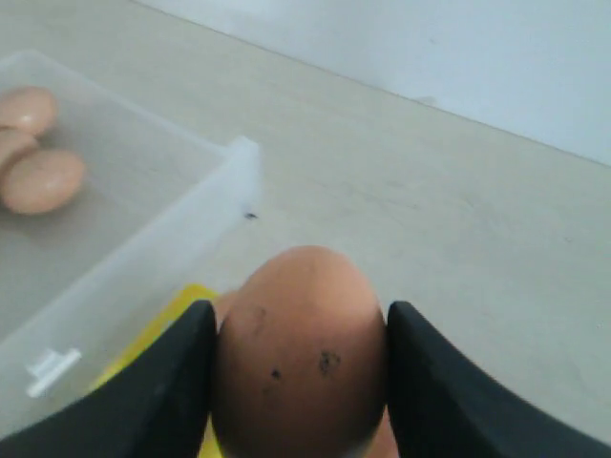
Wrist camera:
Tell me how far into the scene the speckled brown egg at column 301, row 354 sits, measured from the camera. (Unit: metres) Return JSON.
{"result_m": 0.090}
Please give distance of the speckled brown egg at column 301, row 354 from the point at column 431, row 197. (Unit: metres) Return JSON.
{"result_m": 0.328}
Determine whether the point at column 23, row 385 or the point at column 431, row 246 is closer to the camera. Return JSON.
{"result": "point at column 23, row 385"}
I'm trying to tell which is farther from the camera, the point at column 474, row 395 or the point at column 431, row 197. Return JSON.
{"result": "point at column 431, row 197"}
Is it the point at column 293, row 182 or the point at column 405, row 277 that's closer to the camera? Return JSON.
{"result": "point at column 405, row 277"}
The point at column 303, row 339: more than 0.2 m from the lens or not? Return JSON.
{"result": false}
